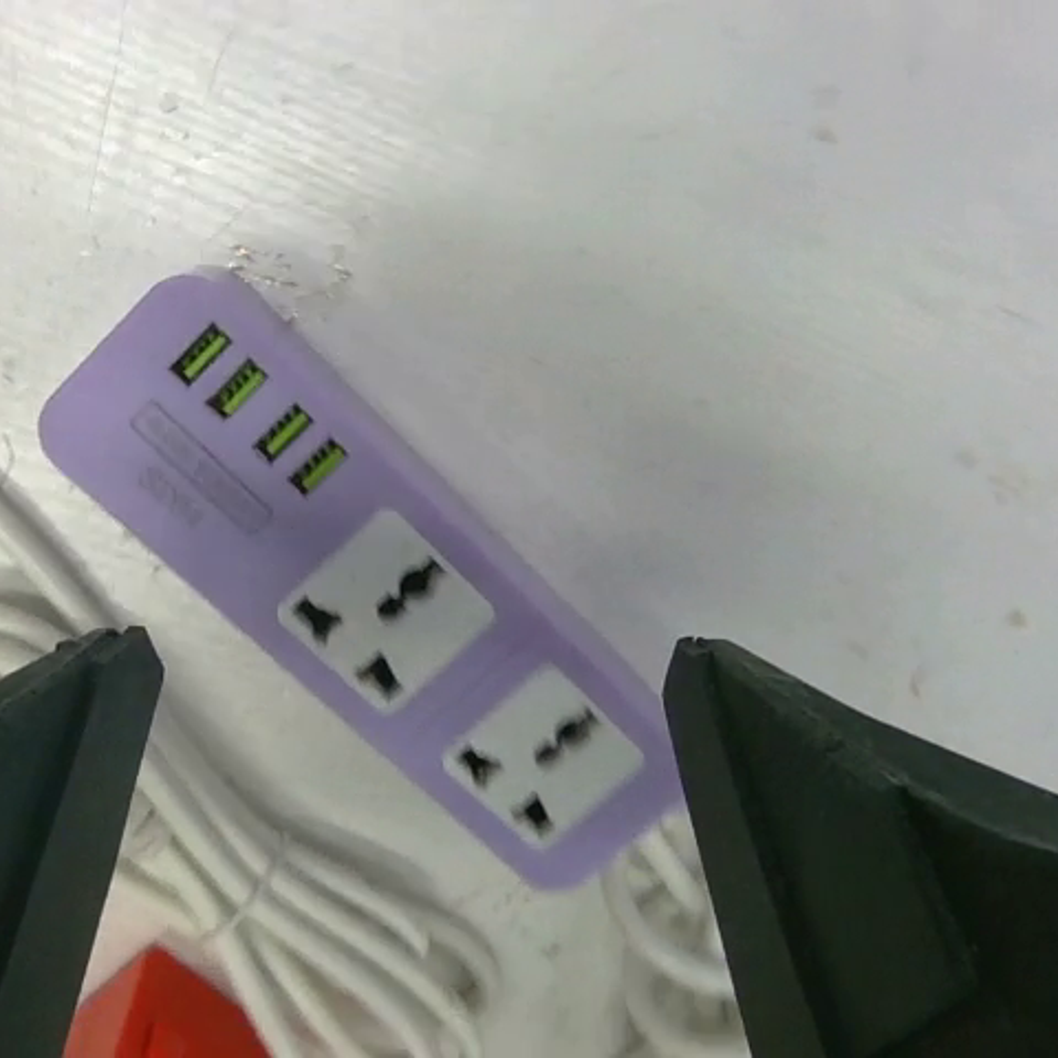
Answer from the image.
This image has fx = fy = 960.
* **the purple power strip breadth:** 5.1 cm.
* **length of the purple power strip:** 15.7 cm.
